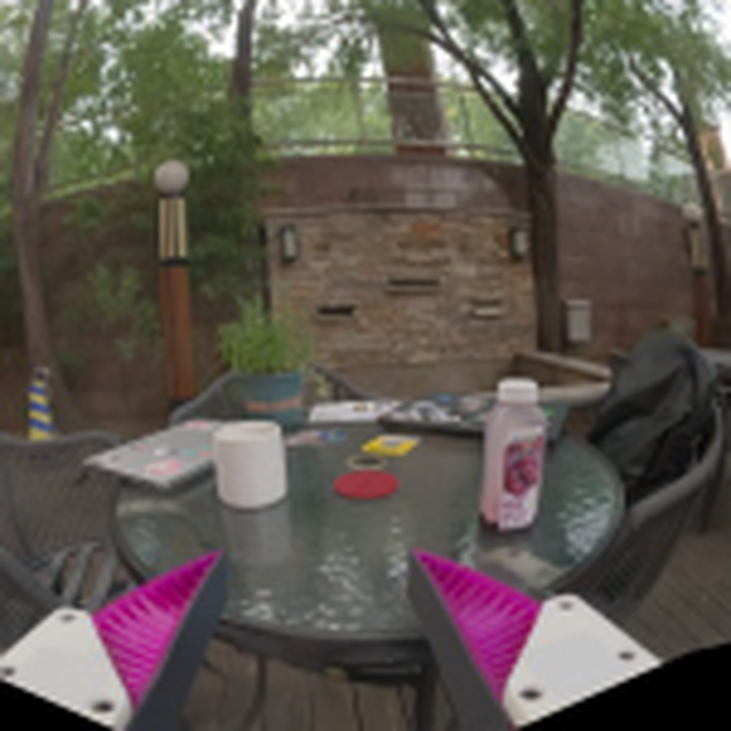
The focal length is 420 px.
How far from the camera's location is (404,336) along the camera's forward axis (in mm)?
3624

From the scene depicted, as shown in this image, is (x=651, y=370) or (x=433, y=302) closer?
(x=651, y=370)

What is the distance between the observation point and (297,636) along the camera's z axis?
0.883 ft

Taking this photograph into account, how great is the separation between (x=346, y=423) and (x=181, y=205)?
2372 millimetres

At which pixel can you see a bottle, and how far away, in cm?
[515,452], 41.1 cm

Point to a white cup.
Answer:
(249, 467)

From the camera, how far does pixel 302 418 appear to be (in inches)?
36.64

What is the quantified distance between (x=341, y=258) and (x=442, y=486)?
10.014 feet

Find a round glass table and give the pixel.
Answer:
[317,568]

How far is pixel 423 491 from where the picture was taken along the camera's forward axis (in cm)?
54.2

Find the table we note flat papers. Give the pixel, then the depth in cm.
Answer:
(157, 457), 63.4 cm

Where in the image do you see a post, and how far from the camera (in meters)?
(176,278), 2.610 meters

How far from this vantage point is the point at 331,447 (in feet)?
2.404

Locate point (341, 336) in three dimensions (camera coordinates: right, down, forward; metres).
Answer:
(-0.198, -0.244, 3.523)

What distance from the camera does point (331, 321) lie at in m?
3.487

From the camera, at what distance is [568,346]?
378.0cm

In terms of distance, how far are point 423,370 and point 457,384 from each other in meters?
0.353

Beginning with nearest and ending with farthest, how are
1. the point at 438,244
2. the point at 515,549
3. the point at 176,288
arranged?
the point at 515,549 → the point at 176,288 → the point at 438,244

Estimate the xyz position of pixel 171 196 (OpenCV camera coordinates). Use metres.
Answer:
(-1.279, -1.179, 2.498)

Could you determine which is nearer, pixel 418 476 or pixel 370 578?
pixel 370 578

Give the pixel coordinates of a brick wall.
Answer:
[404,278]

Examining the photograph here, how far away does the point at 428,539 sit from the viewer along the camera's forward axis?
41.4cm

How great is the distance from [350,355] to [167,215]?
1.857m
